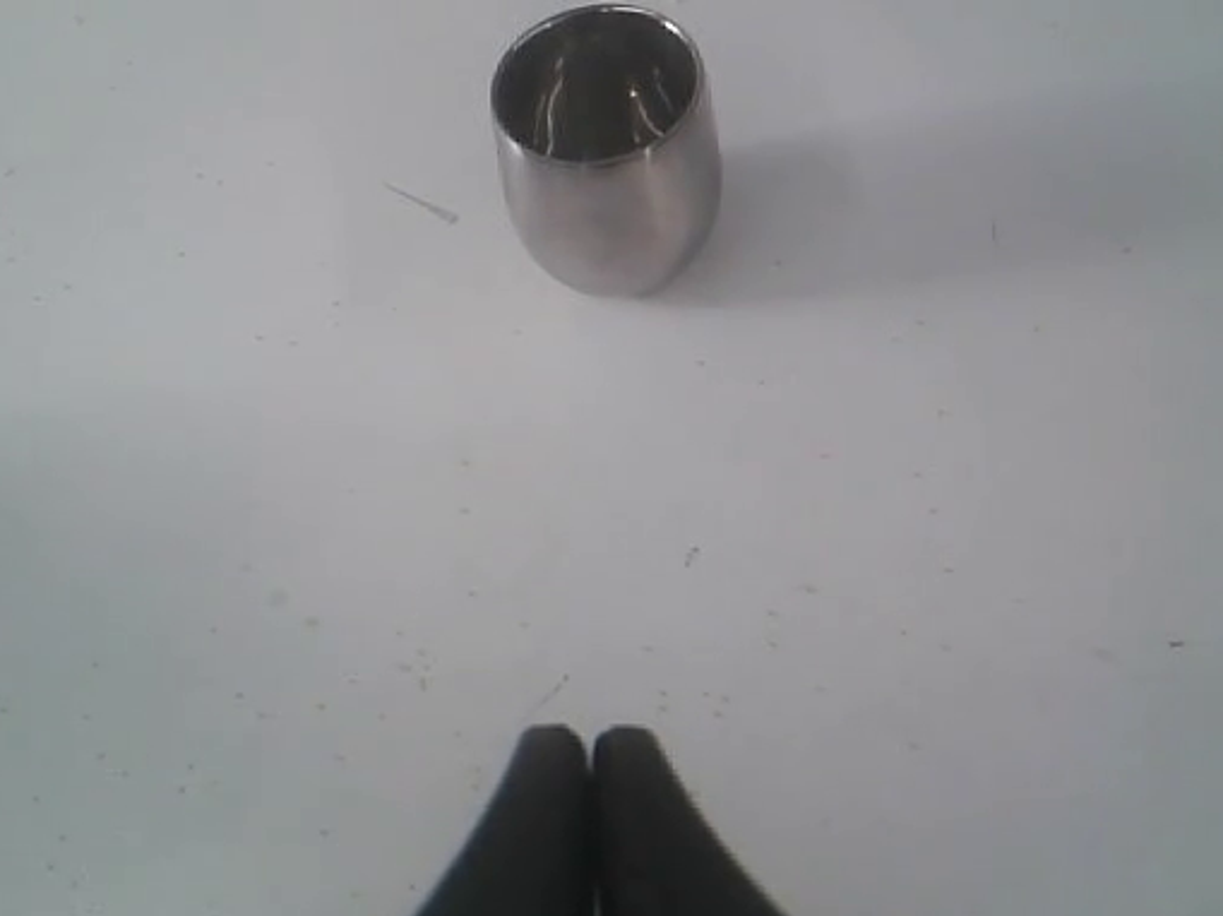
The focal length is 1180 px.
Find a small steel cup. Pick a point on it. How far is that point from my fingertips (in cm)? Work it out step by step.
Where the fingertips would meet: pixel (561, 842), depth ~ 12.0 cm
Small steel cup: pixel (599, 94), depth ~ 40.6 cm
Ahead = object depth - fingertip depth = 40.6 - 12.0 = 28.6 cm
Right of the fingertips ~ 1.2 cm
Down from the fingertips ~ -17.9 cm
Distance = sqrt(ahead**2 + right**2 + down**2) = sqrt(28.6**2 + 1.2**2 + (-17.9)**2) = 33.8 cm
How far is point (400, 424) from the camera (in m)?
0.42
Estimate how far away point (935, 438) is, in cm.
38.5
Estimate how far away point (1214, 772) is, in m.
0.33
